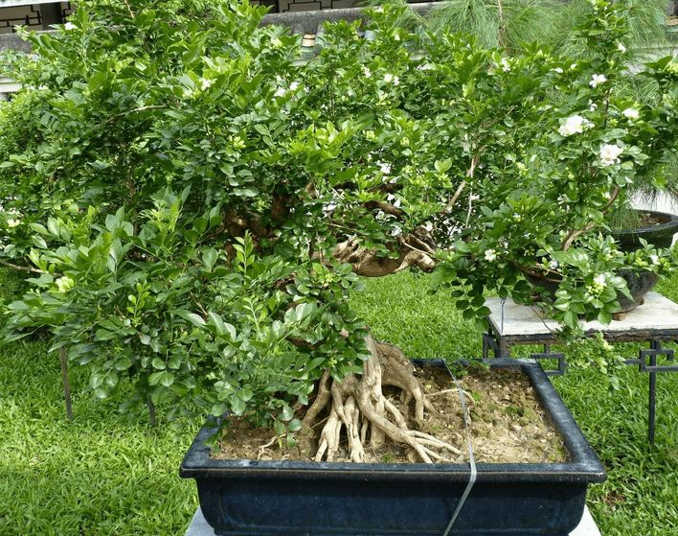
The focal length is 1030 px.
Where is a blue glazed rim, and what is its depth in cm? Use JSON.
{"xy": [423, 471], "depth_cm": 141.4}
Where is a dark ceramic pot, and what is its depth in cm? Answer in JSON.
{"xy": [632, 283], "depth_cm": 226.3}
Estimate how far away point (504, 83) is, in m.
1.472
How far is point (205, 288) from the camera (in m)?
1.375
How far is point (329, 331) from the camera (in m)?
1.434
